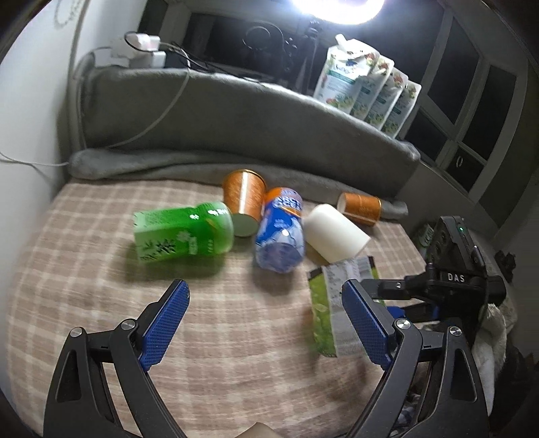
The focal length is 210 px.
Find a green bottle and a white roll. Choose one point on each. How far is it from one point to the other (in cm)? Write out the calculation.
Green bottle: at (201, 230), depth ≈ 22.0 cm
White roll: at (328, 231), depth ≈ 28.9 cm
Difference in the image plane ≈ 16.1 cm
Depth difference = 28.9 - 22.0 = 6.9 cm
Straight-line distance = sqrt(difference in the image plane^2 + depth difference^2) = sqrt(16.1^2 + 6.9^2) = 17.5 cm
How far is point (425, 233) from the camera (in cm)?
64.3
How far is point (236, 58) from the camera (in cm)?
67.7
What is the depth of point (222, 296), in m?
0.227
